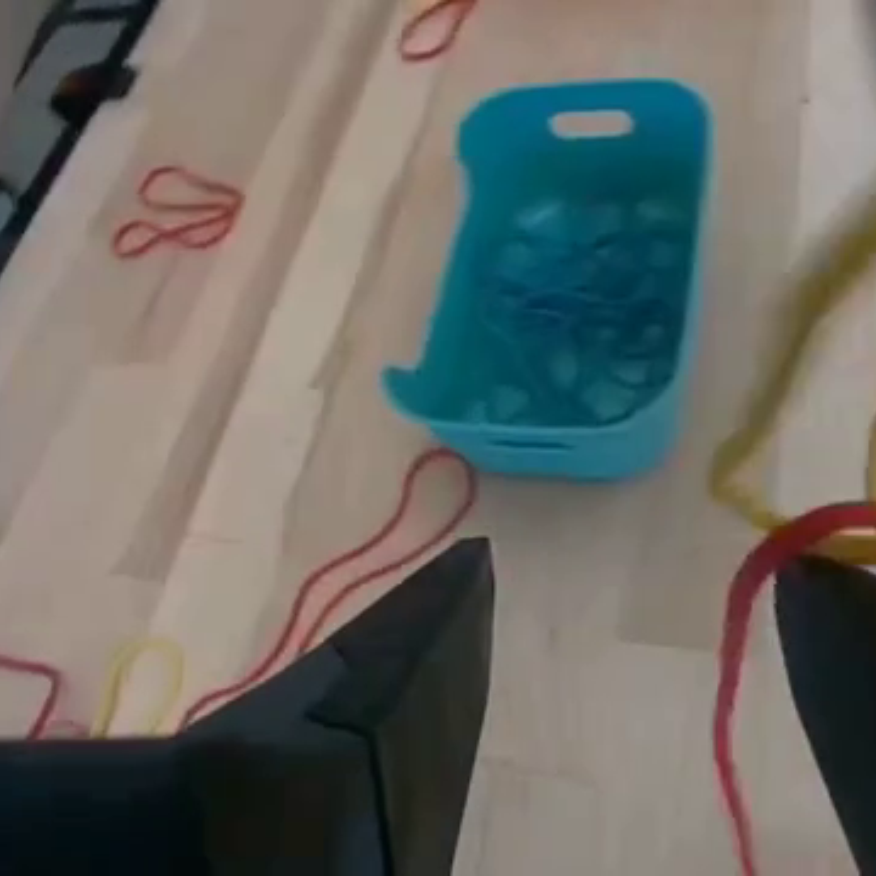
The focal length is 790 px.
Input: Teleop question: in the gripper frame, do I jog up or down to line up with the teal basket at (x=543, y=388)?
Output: down
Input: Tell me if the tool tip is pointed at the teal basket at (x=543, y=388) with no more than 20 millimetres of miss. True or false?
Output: false
